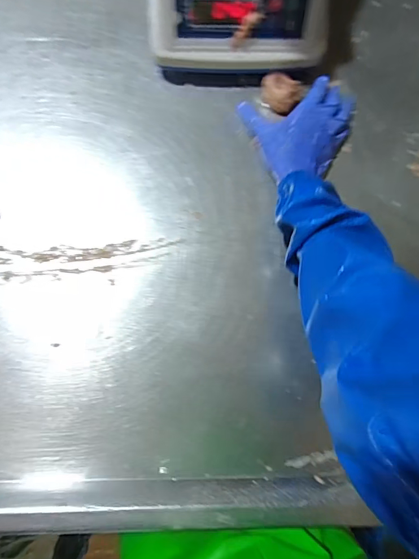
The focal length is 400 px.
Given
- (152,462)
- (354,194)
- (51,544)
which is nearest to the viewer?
(152,462)

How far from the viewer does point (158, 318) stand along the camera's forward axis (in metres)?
0.509

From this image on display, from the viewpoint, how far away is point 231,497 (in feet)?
1.531

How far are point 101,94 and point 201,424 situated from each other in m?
0.466

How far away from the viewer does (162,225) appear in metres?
0.534

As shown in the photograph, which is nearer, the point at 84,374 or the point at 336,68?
the point at 84,374

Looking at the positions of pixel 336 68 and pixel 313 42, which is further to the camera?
pixel 336 68

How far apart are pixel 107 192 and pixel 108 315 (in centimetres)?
16.5

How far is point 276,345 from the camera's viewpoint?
0.518m

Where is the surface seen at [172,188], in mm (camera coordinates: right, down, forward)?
(-50, -124, 545)

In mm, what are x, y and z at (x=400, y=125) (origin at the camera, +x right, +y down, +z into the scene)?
(267, -216, 561)

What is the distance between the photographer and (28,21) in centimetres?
57.2

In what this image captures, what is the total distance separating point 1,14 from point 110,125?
9.11 inches

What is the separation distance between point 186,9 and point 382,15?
0.310 meters

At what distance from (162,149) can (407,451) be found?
462 millimetres

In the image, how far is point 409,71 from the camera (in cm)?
57.0

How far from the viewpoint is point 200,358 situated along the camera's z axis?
51.0 centimetres

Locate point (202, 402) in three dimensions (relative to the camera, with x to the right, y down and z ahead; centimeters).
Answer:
(-0.9, 15.5, 50.4)

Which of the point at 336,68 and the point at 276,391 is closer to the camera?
the point at 276,391

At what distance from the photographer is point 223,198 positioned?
54.3cm

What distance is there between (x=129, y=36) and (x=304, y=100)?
0.874ft

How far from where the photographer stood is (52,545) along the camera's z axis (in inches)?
26.73

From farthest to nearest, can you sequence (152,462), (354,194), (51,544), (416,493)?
(51,544) → (354,194) → (152,462) → (416,493)
